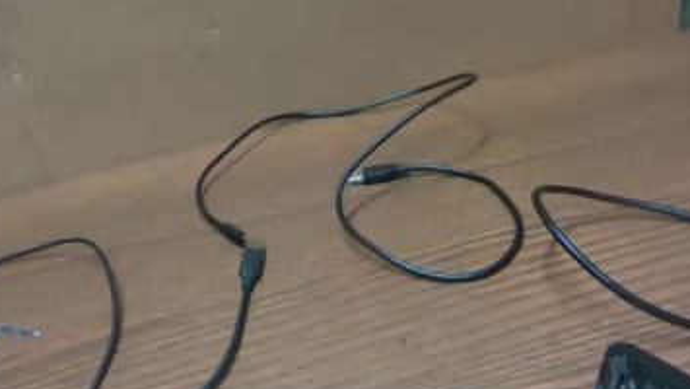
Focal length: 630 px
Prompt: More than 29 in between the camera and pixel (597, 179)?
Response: No.

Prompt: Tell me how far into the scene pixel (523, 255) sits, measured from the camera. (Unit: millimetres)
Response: 405 mm.

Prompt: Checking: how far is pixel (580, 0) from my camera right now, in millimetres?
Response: 634 mm.

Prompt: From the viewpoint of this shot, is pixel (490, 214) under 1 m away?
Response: Yes.

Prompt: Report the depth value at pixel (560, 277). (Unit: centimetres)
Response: 38.5 cm.

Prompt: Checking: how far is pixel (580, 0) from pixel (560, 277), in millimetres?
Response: 364 mm.

